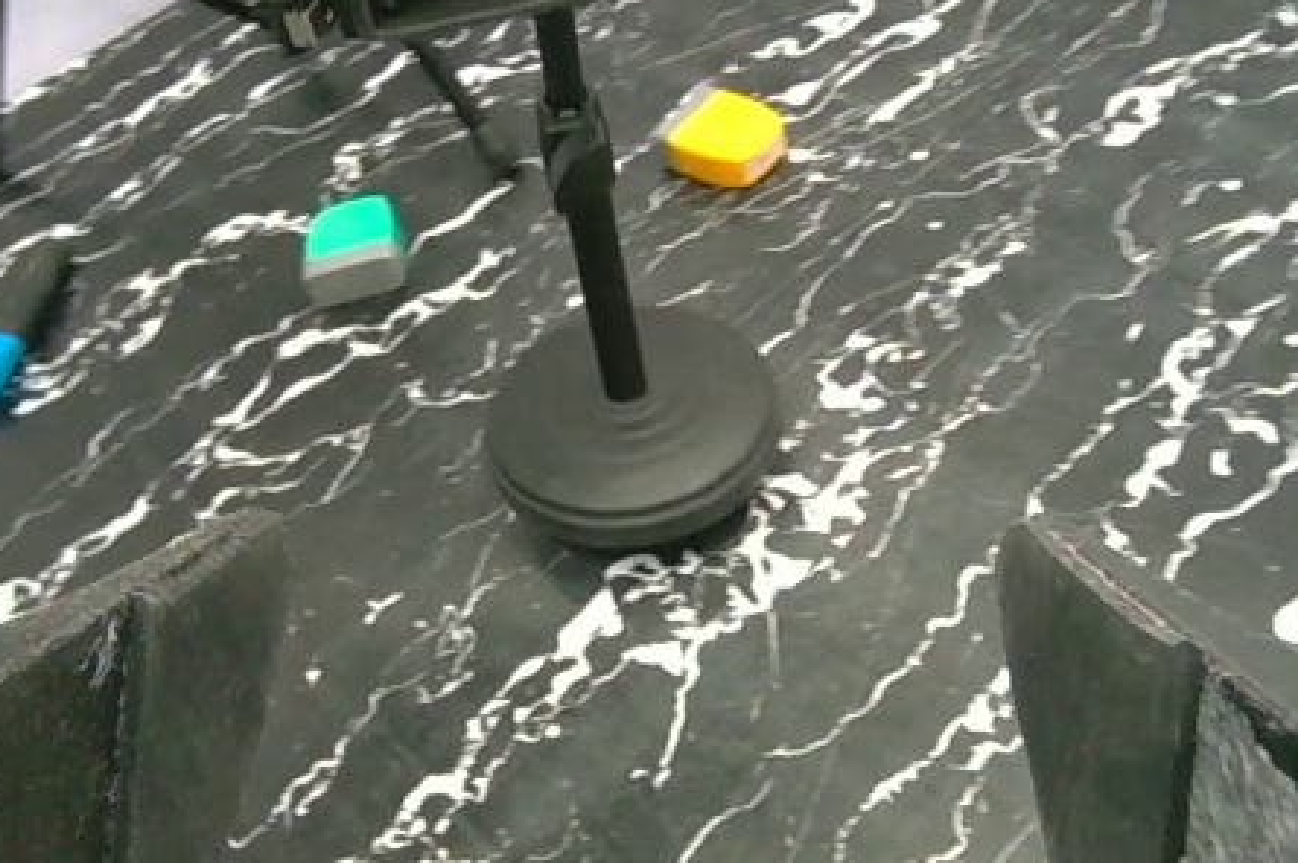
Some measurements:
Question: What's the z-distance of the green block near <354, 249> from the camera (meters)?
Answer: 0.583 meters from the camera.

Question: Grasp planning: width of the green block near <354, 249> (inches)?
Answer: Approximately 1.9 inches.

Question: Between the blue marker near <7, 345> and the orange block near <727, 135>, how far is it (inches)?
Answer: Roughly 14.1 inches.

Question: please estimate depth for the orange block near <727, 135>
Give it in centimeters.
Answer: Close to 59.2 centimeters.

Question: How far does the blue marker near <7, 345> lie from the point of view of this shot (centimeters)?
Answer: Looks like 60.0 centimeters.

